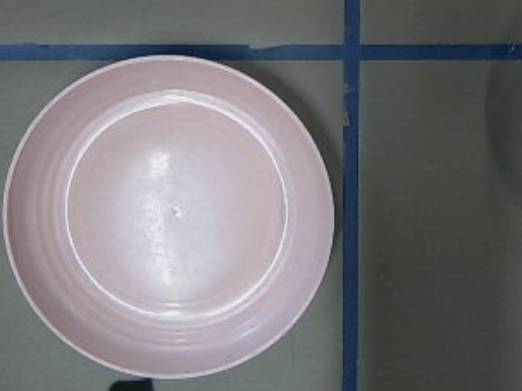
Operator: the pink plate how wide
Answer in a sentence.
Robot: My estimate is 0.204 meters.
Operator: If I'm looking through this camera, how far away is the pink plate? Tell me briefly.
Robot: 0.509 meters, roughly.
